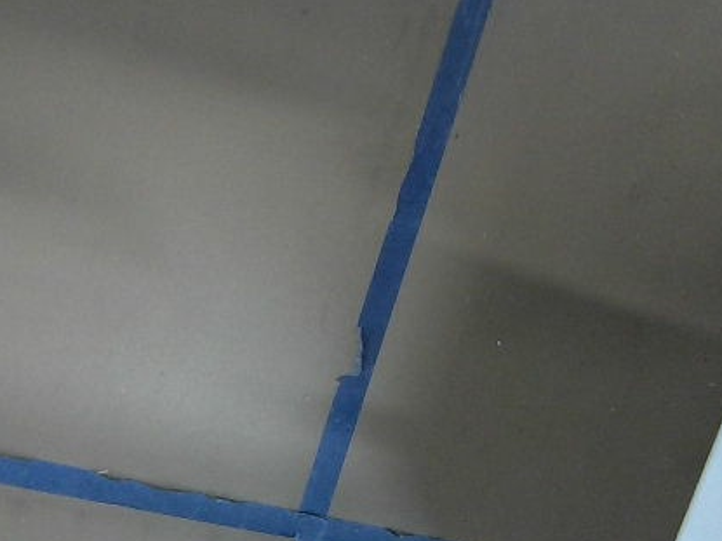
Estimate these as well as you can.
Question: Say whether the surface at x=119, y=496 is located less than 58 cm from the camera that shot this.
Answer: yes

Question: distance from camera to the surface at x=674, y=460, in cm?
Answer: It's 29.3 cm away.

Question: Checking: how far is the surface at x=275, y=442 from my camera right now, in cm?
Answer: It's roughly 25.9 cm from the lens.

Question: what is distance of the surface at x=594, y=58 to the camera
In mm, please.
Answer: It's 258 mm away.

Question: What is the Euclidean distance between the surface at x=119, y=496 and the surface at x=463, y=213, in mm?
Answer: The distance is about 142 mm.

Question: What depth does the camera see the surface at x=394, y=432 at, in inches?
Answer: Roughly 10.5 in.

